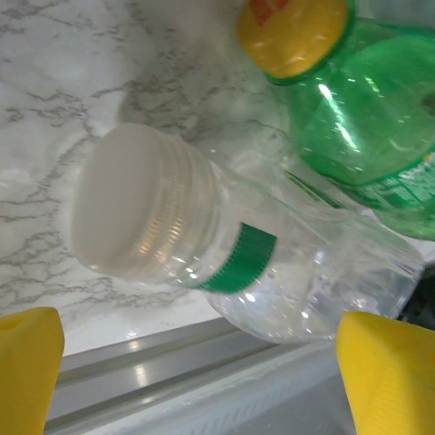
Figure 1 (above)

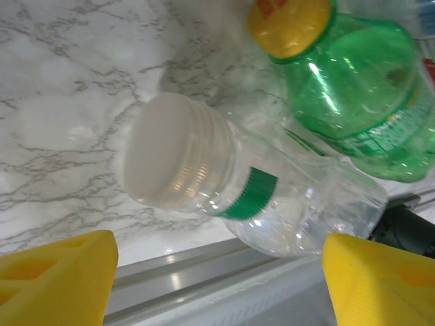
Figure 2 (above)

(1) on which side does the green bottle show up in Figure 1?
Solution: right
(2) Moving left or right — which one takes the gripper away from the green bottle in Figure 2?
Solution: left
